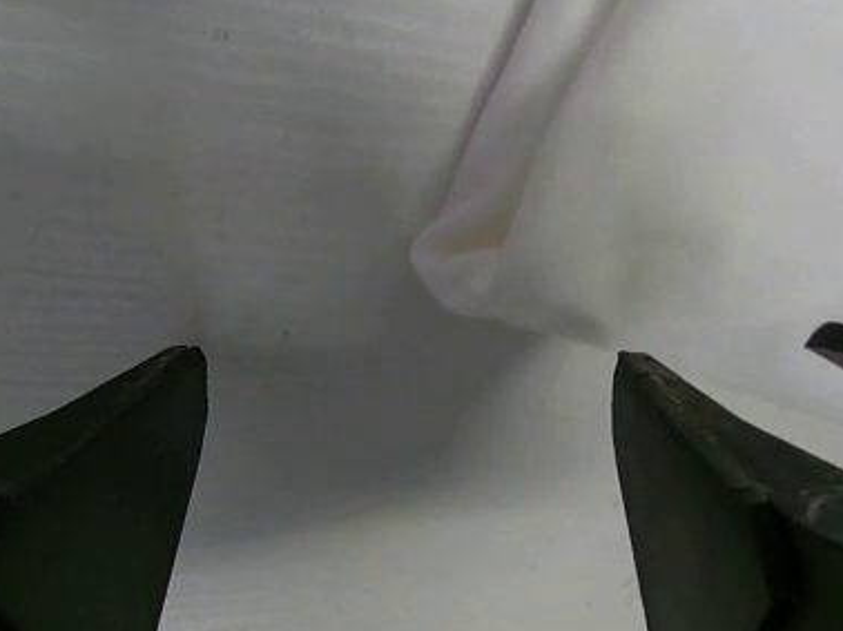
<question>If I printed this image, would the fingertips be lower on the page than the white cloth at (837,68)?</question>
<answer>yes</answer>
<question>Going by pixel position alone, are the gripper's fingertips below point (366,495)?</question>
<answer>no</answer>
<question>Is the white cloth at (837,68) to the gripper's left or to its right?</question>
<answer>right</answer>
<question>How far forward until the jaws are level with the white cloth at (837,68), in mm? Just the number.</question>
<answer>48</answer>
